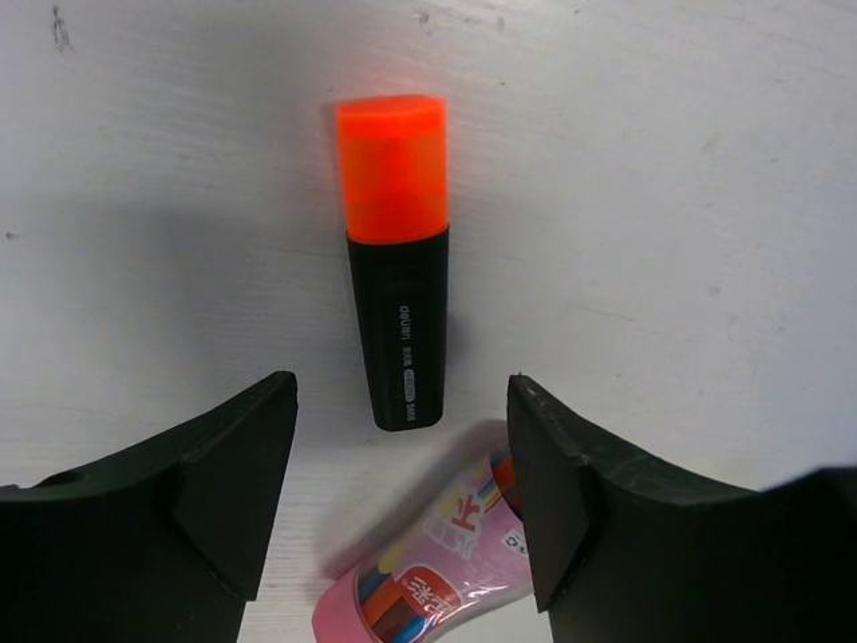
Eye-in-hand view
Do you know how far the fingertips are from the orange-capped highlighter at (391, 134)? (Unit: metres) About 0.067 metres
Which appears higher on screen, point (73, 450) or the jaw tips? The jaw tips
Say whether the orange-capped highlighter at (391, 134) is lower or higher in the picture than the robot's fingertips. Higher
